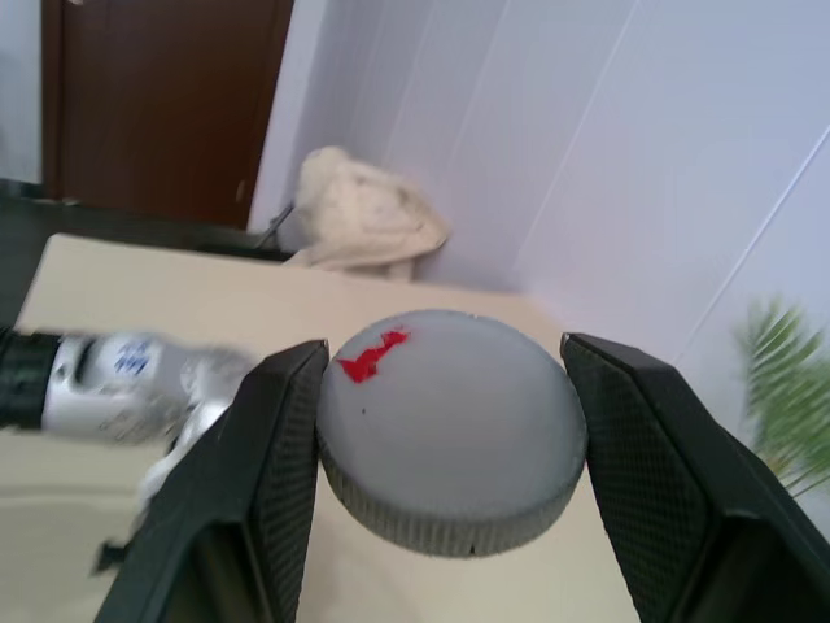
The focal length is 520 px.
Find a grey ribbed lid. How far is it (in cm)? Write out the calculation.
Pixel: (450, 425)
Edges: (318, 414), (584, 454)
Size in pixels = √((584 − 318)² + (454 − 414)²) = 269 px
Real size ≈ 4.5 cm
Distance from the camera = focal length × real size / size in pixels = 520 × 4.5 / 269 = 8.7 cm
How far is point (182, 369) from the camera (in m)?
0.301
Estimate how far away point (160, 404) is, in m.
0.288
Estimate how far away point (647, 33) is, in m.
0.827
